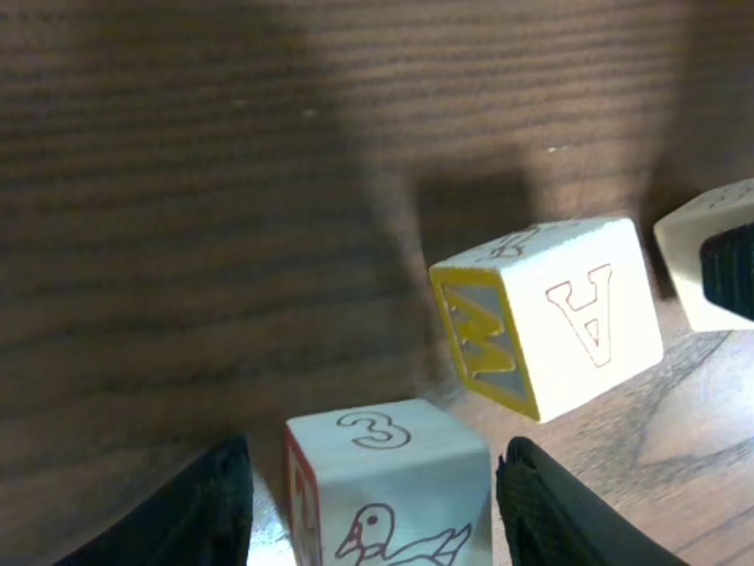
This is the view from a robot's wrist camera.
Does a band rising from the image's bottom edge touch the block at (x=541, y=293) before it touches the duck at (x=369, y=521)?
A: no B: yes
A: no
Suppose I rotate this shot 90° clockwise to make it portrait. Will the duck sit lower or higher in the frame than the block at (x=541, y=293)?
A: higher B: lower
A: higher
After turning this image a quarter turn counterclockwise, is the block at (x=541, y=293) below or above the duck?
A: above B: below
A: above
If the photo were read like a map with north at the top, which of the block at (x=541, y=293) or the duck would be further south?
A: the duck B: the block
A: the duck
